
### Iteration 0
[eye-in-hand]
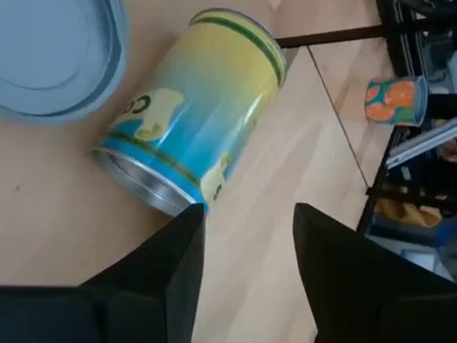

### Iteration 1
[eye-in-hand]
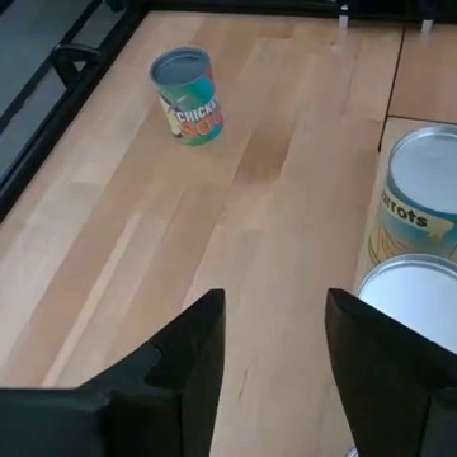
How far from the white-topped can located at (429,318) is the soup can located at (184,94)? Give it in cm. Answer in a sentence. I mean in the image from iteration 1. The segment joining the soup can located at (184,94) and the white-topped can located at (429,318) has a length of 32.5 centimetres.
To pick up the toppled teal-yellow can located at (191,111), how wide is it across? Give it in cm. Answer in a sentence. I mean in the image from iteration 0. The toppled teal-yellow can located at (191,111) measures 5.7 centimetres across.
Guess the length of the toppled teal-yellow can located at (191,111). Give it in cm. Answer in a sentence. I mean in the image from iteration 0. End to end, the toppled teal-yellow can located at (191,111) spans about 11.8 centimetres.
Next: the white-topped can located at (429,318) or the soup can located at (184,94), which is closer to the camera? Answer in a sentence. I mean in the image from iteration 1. Measured from the camera, the closer of the white-topped can located at (429,318) and the soup can located at (184,94) is the white-topped can.
